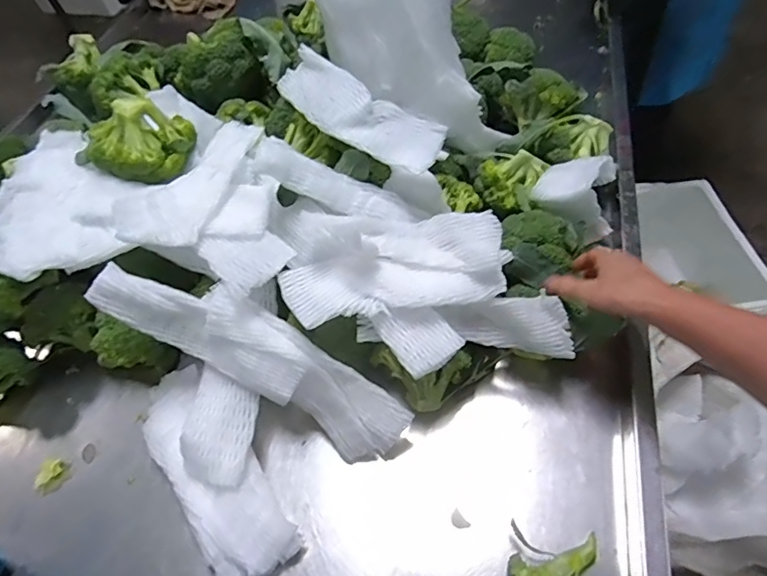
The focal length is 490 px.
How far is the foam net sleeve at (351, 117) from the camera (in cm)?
55.3
